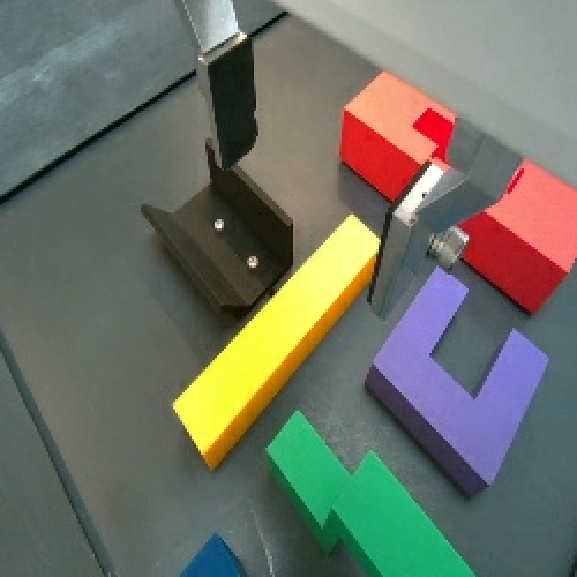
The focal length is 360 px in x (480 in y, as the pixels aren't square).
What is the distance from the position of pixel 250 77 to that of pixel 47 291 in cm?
28.8

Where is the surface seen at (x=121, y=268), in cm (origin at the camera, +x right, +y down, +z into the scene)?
(-16.5, -1.4, 35.1)

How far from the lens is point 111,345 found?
31.6 cm

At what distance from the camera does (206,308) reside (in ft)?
1.093

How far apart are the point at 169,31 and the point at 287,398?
394 millimetres

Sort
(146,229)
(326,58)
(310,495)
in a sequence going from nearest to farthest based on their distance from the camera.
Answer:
(310,495), (146,229), (326,58)

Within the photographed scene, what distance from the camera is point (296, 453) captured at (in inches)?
9.24

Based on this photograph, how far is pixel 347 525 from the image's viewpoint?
16.8 cm

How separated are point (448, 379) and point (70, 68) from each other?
0.468 m

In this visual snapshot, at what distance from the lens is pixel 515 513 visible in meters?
0.261

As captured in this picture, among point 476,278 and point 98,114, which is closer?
point 476,278

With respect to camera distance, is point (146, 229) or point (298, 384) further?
point (146, 229)

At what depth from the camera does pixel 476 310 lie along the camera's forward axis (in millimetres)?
334

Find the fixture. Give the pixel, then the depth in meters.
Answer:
[222, 238], 0.359 meters

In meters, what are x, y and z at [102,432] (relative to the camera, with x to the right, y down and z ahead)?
(-0.148, 0.086, 0.283)

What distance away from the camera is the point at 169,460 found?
0.275 meters

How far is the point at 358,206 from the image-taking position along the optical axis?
0.388 metres

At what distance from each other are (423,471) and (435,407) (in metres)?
0.040
